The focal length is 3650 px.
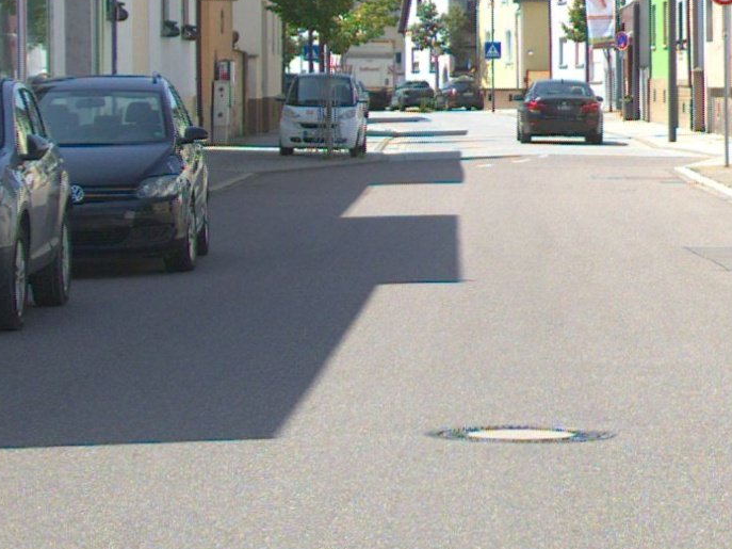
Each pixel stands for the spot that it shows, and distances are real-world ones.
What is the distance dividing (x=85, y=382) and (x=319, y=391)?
4.88 ft

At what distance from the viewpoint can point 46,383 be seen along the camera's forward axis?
1835cm

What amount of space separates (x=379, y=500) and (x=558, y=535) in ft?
3.69

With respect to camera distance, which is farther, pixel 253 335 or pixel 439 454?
pixel 253 335

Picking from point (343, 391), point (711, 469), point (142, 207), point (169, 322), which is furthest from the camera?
point (142, 207)

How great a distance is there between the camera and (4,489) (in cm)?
1352

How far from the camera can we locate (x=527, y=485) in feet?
43.3

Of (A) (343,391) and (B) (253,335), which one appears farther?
(B) (253,335)

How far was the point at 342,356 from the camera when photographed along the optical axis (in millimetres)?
19608

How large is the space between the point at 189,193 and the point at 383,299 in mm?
4538

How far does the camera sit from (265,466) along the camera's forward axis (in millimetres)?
14089

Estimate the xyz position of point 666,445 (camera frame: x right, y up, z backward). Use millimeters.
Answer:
(1216, -686, -14785)

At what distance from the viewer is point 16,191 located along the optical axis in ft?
73.2

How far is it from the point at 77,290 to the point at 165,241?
3.58 meters

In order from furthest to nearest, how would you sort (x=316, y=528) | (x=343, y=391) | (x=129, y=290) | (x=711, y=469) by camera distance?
(x=129, y=290), (x=343, y=391), (x=711, y=469), (x=316, y=528)

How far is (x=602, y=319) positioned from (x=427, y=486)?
9.26 m

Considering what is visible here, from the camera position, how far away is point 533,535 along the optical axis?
463 inches

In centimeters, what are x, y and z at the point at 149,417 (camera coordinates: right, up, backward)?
(-95, -62, -1623)

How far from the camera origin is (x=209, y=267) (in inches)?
1150

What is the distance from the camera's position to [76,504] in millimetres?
12941

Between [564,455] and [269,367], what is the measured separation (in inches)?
188

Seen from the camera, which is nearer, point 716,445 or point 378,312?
point 716,445

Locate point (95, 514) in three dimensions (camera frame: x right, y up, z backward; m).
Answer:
(-0.92, -0.81, -12.56)
